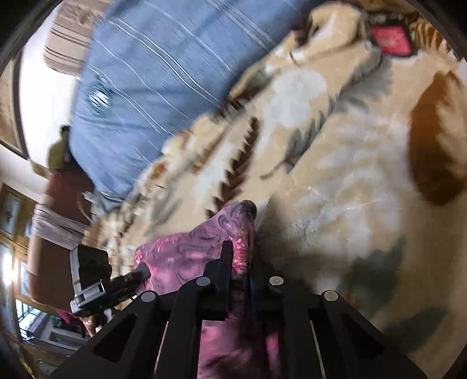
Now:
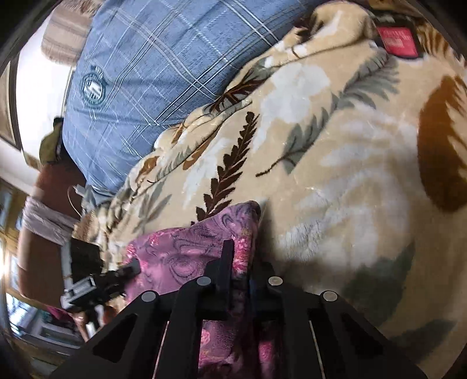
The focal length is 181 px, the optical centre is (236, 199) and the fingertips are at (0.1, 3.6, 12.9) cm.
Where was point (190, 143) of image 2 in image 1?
[197, 148]
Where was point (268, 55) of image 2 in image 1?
[268, 61]
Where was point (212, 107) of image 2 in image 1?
[217, 113]
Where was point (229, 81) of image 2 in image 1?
[231, 87]
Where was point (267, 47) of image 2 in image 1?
[266, 52]
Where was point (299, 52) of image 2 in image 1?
[296, 57]
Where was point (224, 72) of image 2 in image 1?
[226, 79]
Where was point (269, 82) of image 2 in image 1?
[270, 88]
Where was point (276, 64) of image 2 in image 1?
[276, 69]
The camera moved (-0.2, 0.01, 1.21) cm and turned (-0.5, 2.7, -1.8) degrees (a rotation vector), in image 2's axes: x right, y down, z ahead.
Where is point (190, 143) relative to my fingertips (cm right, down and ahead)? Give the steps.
Same point in image 1: (197, 148)
Lens distortion: small
Without the rotation = (197, 148) rotated by (0.5, -2.7, 1.8) degrees = (190, 144)
Parallax in y = 144 − 143 = 1 px, too small to triangulate
Depth by eye ≈ 27.5 cm
Right of the camera ≈ -7.4 cm
Down from the camera ≈ -9.0 cm
Offset = (right, down, depth) − fingertips = (-7.4, -9.0, 27.5) − (0.1, 3.6, 12.9) = (-7.5, -12.6, 14.6) cm
Would the fingertips close on that exact spot? no
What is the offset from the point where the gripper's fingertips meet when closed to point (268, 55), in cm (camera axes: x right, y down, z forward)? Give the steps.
Same point in image 1: (268, 61)
Lens distortion: too large to triangulate
Depth by eye ≈ 18.6 cm
Right of the camera ≈ 4.4 cm
Down from the camera ≈ -19.6 cm
Offset = (right, down, depth) − fingertips = (4.4, -19.6, 18.6) − (0.1, 3.6, 12.9) = (4.3, -23.2, 5.7) cm
Would the fingertips close on that exact spot? no
